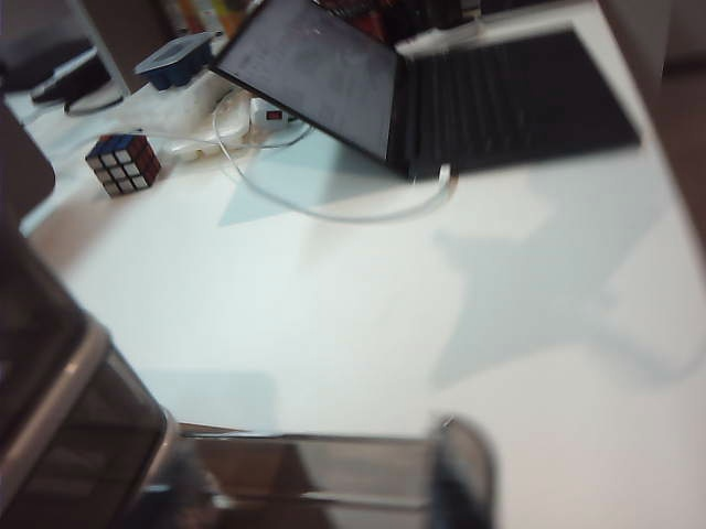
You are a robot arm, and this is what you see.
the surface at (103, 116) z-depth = 92.8 centimeters
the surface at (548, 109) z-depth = 54.7 centimeters
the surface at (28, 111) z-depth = 105.9 centimeters
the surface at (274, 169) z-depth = 62.3 centimeters
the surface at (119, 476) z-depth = 15.7 centimeters
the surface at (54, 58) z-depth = 127.9 centimeters
